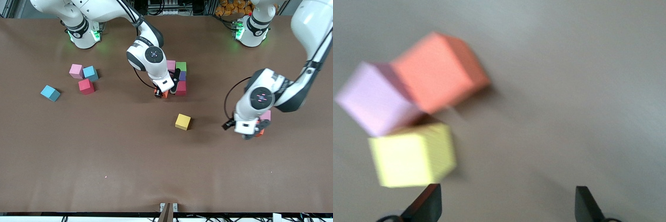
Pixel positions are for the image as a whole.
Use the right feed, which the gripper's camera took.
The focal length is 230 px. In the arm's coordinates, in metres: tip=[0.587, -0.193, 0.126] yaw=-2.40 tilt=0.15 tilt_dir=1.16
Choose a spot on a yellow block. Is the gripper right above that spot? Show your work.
Yellow block: pixel (412, 155)
Spot straight below the gripper: (529, 144)
Offset right in the image: about -0.125 m
Offset up in the image: about 0.001 m
Image right, in the arm's axes = (cos(yaw), sin(yaw)) = (cos(-2.40), sin(-2.40)) = (-0.737, -0.675)
Image up, in the arm's axes = (-sin(yaw), cos(yaw)) = (0.675, -0.737)
Move = offset right * image right + offset up * image up = -0.125 * (-0.737, -0.675) + 0.001 * (0.675, -0.737) = (0.093, 0.084) m
Target = tip + move = (0.587, -0.193) + (0.093, 0.084) = (0.680, -0.109) m
Length of the move = sqrt(0.093^2 + 0.084^2) = 0.125 m
Lined up (within 0.02 m)? 0.125 >= 0.02, so no
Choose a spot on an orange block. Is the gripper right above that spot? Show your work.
Orange block: pixel (439, 70)
Spot straight below the gripper: (529, 144)
Offset right in the image: about -0.084 m
Offset up in the image: about 0.093 m
Image right, in the arm's axes = (cos(yaw), sin(yaw)) = (cos(-2.40), sin(-2.40)) = (-0.737, -0.675)
Image up, in the arm's axes = (-sin(yaw), cos(yaw)) = (0.675, -0.737)
Move = offset right * image right + offset up * image up = -0.084 * (-0.737, -0.675) + 0.093 * (0.675, -0.737) = (0.125, -0.012) m
Target = tip + move = (0.587, -0.193) + (0.125, -0.012) = (0.712, -0.205) m
Length of the move = sqrt(0.125^2 + (-0.012)^2) = 0.126 m
Lined up (within 0.02 m)? 0.126 >= 0.02, so no
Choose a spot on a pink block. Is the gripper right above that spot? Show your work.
Pink block: pixel (374, 97)
Spot straight below the gripper: (529, 144)
Offset right in the image: about -0.161 m
Offset up in the image: about 0.066 m
Image right, in the arm's axes = (cos(yaw), sin(yaw)) = (cos(-2.40), sin(-2.40)) = (-0.737, -0.675)
Image up, in the arm's axes = (-sin(yaw), cos(yaw)) = (0.675, -0.737)
Move = offset right * image right + offset up * image up = -0.161 * (-0.737, -0.675) + 0.066 * (0.675, -0.737) = (0.163, 0.060) m
Target = tip + move = (0.587, -0.193) + (0.163, 0.060) = (0.750, -0.133) m
Length of the move = sqrt(0.163^2 + 0.060^2) = 0.174 m
Lined up (within 0.02 m)? 0.174 >= 0.02, so no
